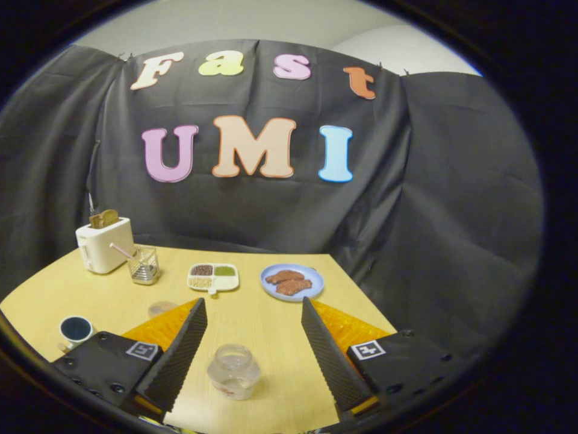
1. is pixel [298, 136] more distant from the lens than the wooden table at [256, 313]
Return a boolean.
True
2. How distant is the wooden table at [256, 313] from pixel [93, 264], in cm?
Roughly 53.7 cm.
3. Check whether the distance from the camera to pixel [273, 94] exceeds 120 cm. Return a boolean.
False
